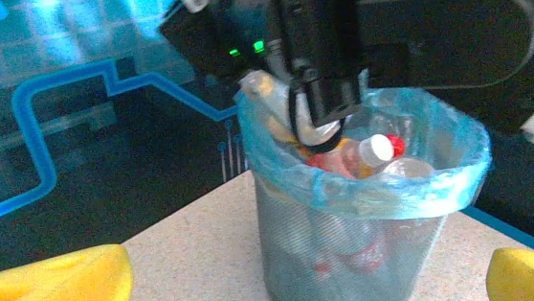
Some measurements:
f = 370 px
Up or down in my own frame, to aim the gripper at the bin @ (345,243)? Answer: down
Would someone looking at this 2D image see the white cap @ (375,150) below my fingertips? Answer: no
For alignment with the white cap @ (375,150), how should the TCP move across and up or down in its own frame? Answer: right 6.6 centimetres / down 11.0 centimetres
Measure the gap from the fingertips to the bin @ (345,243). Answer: 28.1 centimetres
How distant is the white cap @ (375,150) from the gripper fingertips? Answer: 28.3 centimetres
